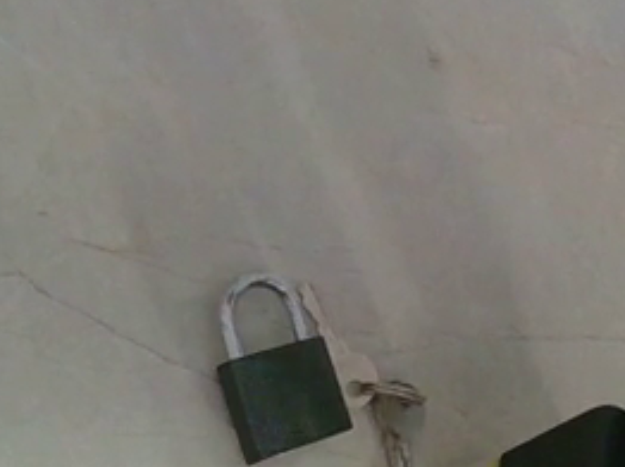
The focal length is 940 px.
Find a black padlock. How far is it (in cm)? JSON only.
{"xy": [282, 391], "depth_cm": 25.3}
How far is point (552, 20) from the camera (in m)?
0.382
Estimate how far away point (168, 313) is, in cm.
25.3
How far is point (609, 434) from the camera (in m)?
0.231
